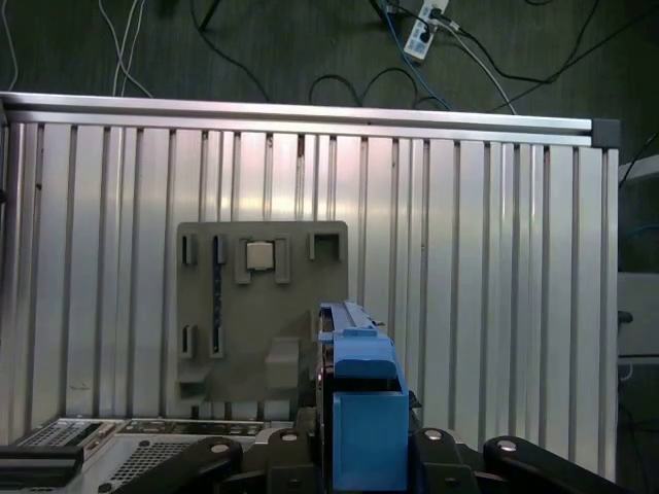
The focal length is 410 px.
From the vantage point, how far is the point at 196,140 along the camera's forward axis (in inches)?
20.01

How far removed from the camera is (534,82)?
55.95 inches

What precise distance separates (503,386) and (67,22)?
65.42 inches

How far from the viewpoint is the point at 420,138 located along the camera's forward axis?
1.720ft

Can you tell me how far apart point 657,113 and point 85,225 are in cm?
181.0

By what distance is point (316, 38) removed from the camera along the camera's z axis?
137.5cm

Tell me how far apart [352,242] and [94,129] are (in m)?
0.35

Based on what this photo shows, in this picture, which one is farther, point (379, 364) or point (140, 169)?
point (140, 169)

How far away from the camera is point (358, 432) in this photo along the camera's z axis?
0.11 meters

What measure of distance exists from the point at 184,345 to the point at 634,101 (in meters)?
1.71

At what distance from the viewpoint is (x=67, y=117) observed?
0.50 metres

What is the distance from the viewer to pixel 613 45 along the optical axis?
1.44 meters

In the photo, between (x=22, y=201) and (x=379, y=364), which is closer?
(x=379, y=364)

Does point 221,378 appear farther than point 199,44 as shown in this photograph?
No

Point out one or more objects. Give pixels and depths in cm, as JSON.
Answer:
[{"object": "grey holder tray", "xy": [263, 298], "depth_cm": 49.7}]

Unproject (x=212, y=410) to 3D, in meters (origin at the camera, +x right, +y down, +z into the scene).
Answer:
(-0.140, 0.194, 0.499)

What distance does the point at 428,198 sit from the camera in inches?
20.56

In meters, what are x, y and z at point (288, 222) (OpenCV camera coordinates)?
(-0.047, -0.035, 0.502)
